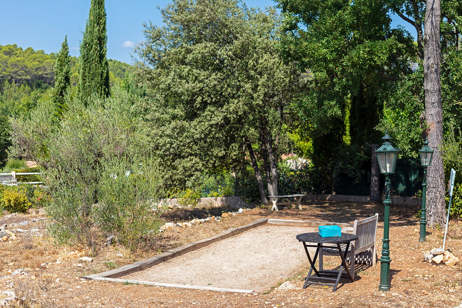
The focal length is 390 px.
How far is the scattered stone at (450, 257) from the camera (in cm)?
682.4
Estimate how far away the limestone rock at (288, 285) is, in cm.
605.5
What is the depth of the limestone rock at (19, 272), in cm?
669.5
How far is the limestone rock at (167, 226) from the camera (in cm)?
1104.7
